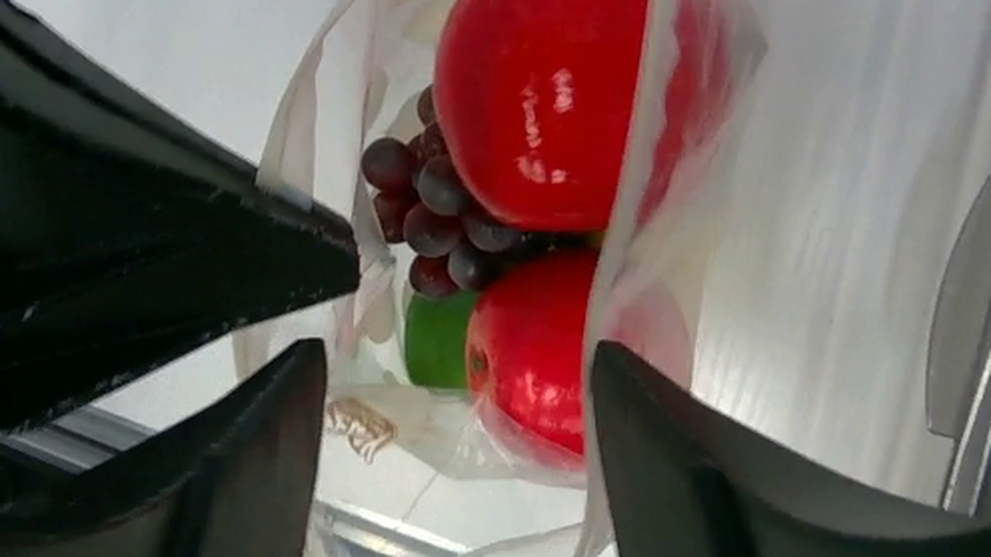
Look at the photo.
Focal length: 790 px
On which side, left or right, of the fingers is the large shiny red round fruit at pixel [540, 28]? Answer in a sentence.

The side of the gripper that the large shiny red round fruit at pixel [540, 28] is on is the right.

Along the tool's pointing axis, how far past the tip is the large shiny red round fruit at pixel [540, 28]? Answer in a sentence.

To be level with the large shiny red round fruit at pixel [540, 28], the gripper must still advance 0.067 meters.

